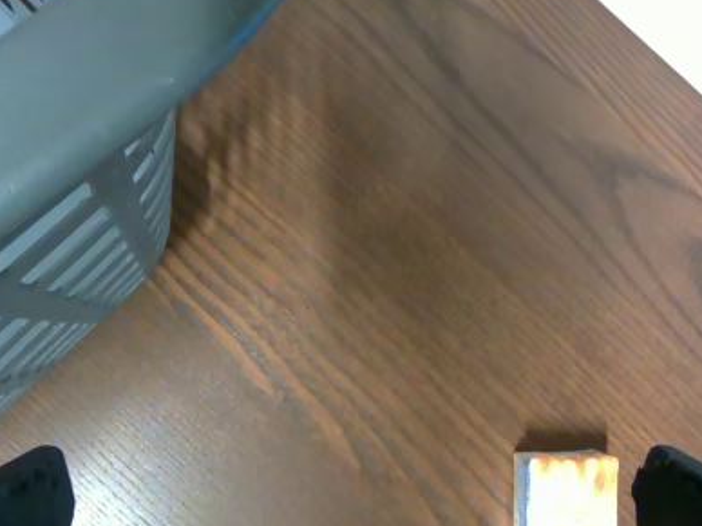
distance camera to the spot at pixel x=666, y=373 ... 0.374 metres
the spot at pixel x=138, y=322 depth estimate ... 0.323 metres
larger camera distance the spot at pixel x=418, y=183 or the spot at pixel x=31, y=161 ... the spot at pixel x=418, y=183
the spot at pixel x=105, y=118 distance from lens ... 0.085 metres
